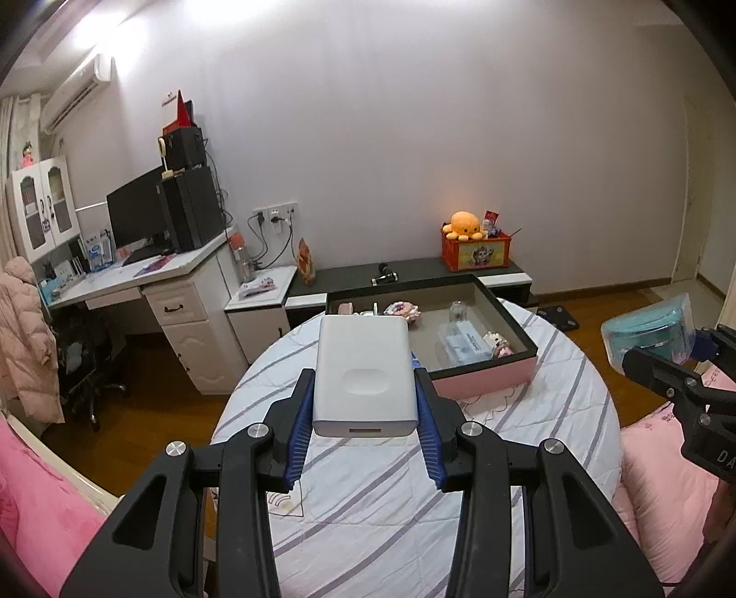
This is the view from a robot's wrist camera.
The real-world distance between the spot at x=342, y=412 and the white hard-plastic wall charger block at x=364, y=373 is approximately 0.018 m.
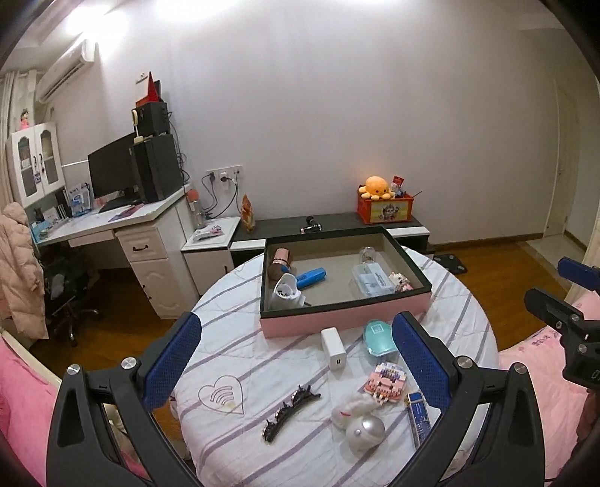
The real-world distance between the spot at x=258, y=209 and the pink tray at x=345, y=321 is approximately 1.293 m.
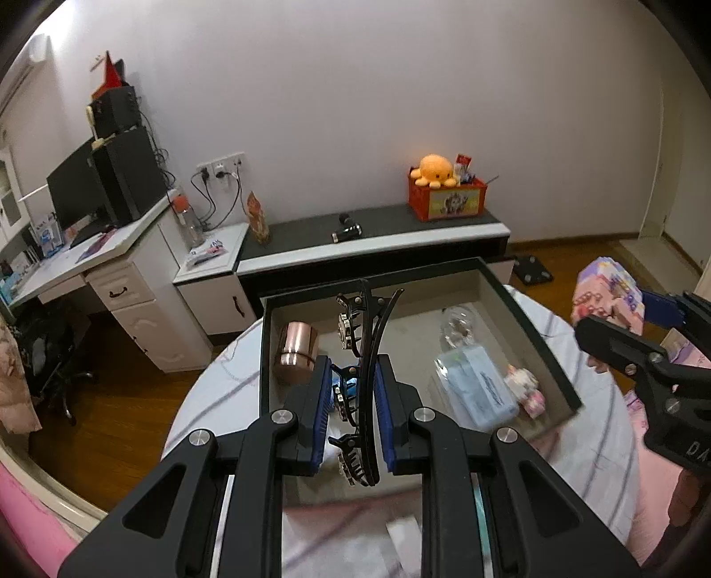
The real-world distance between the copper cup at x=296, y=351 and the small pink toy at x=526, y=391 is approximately 0.234 m.
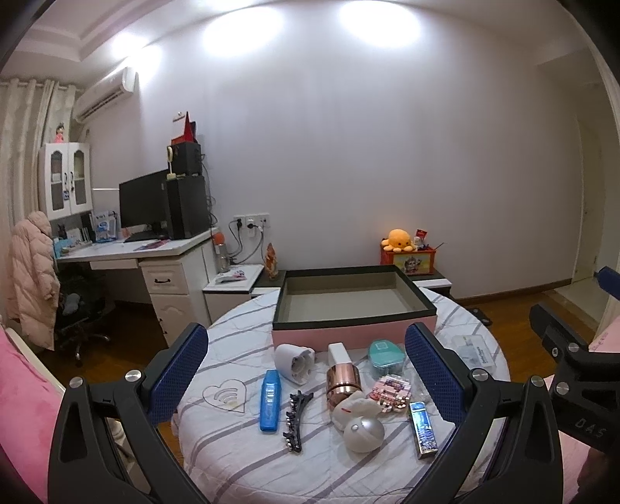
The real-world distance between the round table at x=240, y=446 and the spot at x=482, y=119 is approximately 2.176 m.
